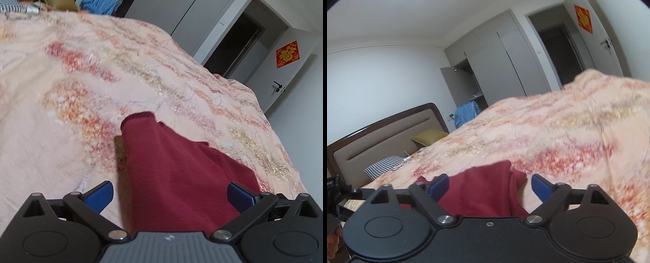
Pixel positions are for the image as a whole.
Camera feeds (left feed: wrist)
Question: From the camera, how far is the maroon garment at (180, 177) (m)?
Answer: 0.216 m

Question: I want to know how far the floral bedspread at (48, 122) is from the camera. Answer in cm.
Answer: 20.8 cm

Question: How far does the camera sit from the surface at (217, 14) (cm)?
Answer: 218.0 cm

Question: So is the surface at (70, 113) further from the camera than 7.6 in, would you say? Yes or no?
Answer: Yes

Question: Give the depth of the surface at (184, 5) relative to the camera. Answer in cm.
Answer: 217.0 cm

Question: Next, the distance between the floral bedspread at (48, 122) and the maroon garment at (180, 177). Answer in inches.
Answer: 7.5 in

